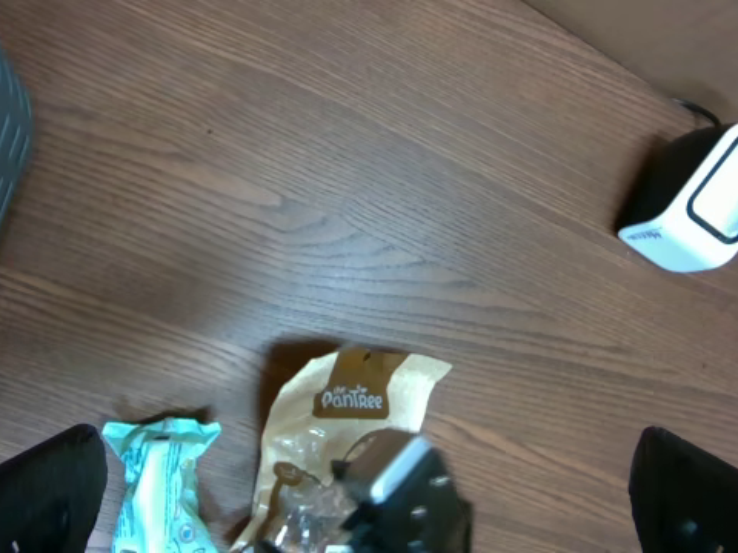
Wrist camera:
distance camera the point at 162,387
Close to 37.4cm.
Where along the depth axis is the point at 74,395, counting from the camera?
Approximately 35.6cm.
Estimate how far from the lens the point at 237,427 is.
I'd estimate 39.2cm.
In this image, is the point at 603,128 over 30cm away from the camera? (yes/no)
yes
